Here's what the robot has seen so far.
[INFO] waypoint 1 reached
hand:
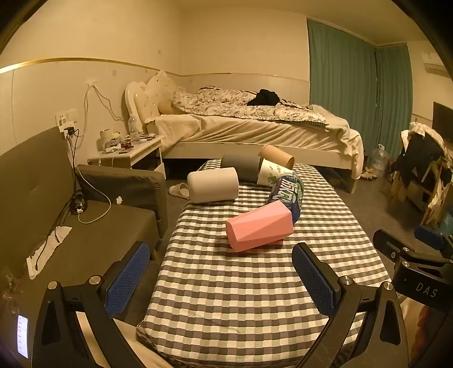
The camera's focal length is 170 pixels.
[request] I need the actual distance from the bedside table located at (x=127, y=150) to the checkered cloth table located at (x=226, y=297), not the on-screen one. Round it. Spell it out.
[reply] One hundred centimetres.
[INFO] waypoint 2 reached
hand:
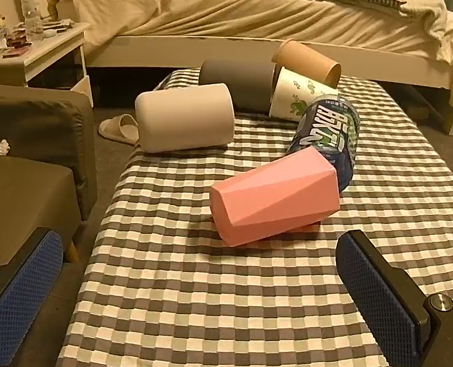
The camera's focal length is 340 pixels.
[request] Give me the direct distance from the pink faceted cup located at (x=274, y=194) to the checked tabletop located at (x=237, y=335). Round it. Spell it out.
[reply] Eleven centimetres.
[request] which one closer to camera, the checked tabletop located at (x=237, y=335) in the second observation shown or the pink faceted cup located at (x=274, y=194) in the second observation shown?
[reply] The checked tabletop.
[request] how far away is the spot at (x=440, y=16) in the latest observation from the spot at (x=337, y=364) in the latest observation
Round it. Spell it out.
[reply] One hundred fifty centimetres.
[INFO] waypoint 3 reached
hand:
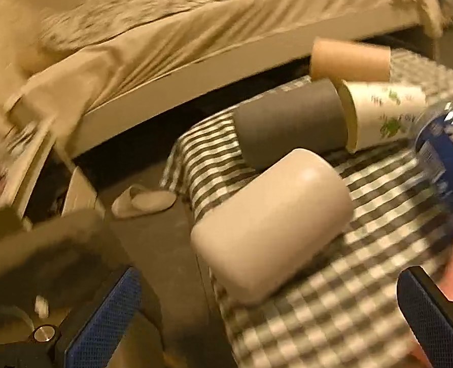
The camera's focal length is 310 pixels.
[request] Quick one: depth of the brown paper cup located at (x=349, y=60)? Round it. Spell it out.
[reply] Thirty centimetres.
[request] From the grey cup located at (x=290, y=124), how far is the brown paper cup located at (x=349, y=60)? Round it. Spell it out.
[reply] Eleven centimetres.
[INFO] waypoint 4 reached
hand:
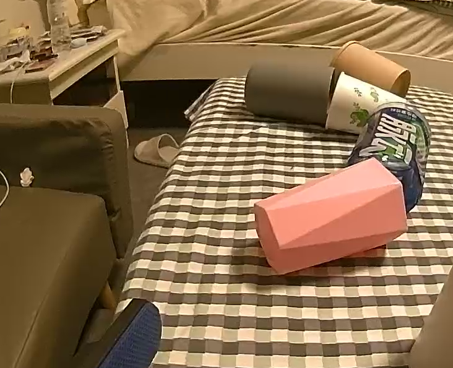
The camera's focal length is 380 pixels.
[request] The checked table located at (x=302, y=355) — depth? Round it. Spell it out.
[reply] Twenty-one centimetres.
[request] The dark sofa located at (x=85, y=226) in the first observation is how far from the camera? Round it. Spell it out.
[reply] Fifty-seven centimetres.
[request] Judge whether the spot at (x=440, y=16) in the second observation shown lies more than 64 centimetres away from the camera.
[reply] Yep.
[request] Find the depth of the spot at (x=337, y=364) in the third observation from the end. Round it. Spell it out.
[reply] Nineteen centimetres.
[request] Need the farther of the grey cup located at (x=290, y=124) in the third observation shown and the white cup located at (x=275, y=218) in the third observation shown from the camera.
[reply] The grey cup.
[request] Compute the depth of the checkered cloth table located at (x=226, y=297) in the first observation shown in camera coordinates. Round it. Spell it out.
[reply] Twenty centimetres.
